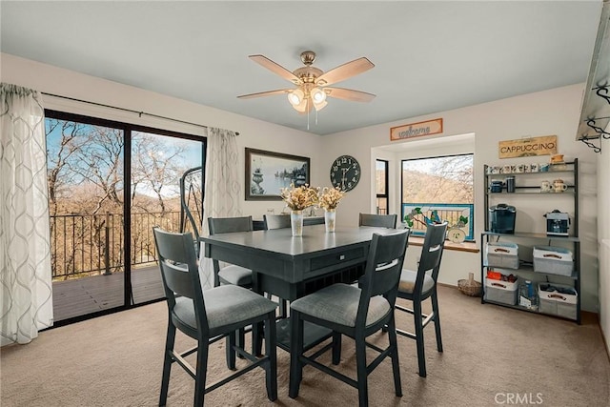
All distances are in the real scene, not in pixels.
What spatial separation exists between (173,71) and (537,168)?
3.95 metres

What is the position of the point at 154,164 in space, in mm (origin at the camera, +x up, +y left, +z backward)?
(566, 2175, -4230)

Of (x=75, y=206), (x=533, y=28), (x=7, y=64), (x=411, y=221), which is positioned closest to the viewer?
(x=533, y=28)

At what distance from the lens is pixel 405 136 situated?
434 centimetres

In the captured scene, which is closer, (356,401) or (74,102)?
(356,401)

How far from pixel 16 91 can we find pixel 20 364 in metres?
2.14

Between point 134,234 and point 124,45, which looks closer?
point 124,45

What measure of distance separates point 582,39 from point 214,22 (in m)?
2.71

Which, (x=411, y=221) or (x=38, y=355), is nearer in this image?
(x=38, y=355)

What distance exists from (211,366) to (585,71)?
4.12 meters

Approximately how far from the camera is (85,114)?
2.89 m

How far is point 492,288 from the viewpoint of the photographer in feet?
10.7

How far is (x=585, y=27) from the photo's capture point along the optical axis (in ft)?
6.69

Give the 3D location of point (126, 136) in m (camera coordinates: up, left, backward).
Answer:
(0.73, 1.95, -3.19)

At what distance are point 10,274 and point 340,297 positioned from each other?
2719 mm

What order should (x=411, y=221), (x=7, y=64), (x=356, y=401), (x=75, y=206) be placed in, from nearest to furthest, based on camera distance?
(x=356, y=401) < (x=7, y=64) < (x=75, y=206) < (x=411, y=221)

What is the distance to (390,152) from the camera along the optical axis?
5.19m

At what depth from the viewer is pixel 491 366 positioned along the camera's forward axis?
2.06m

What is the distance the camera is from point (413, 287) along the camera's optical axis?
2.09 metres

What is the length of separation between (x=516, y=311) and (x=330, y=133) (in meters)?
3.72

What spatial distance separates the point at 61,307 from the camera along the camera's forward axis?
327 centimetres

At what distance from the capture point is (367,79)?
2.96 m

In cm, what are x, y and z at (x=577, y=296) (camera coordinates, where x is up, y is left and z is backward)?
(-89, -258, -277)
